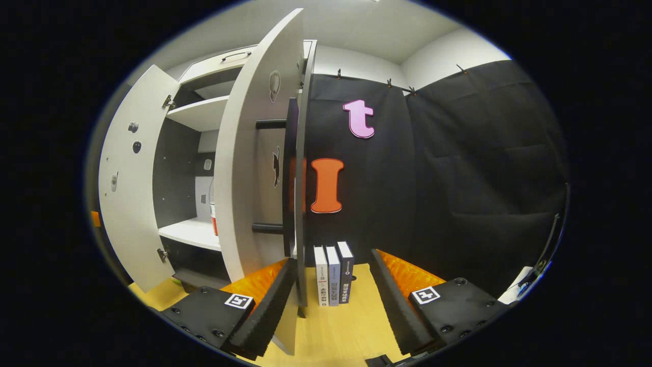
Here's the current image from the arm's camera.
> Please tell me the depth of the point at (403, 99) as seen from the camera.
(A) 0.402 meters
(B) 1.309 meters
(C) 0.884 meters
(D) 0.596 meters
(C)
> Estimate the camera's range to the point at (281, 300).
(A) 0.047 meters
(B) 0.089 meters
(B)
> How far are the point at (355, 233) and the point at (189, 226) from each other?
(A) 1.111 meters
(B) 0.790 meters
(B)
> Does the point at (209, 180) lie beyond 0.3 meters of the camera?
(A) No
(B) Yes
(B)
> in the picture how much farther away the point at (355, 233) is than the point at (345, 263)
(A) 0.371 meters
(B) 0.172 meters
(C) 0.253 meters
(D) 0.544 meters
(A)
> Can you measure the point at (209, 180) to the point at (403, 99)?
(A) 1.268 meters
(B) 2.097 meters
(A)
